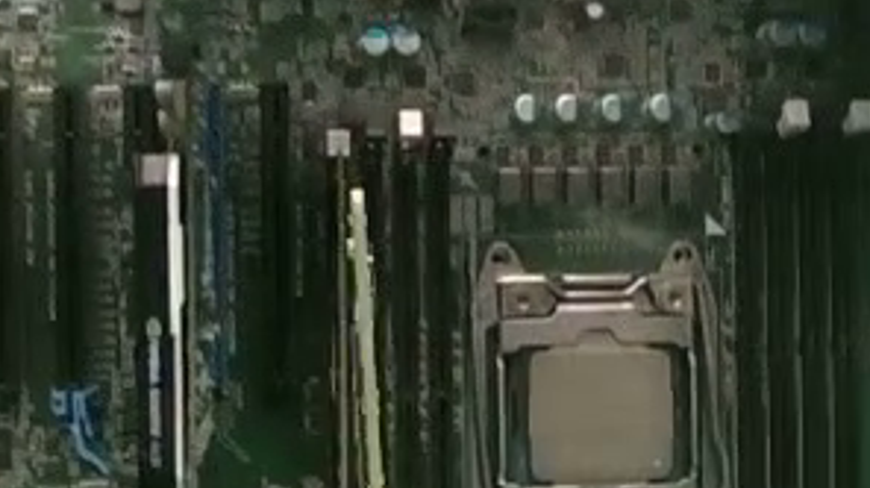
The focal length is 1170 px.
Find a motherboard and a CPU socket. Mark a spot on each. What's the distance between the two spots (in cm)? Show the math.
Motherboard: at (245, 348), depth: about 35.3 cm
CPU socket: at (598, 366), depth: about 34.9 cm
Difference across the image: about 10.6 cm
Depth difference = 35.3 - 34.9 = 0.4 cm
Distance = sqrt(difference across the image^2 + depth difference^2) = sqrt(10.6^2 + 0.4^2) = 10.6 cm
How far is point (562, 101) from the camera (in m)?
0.348
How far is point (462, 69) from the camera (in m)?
0.356
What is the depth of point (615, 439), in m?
0.349
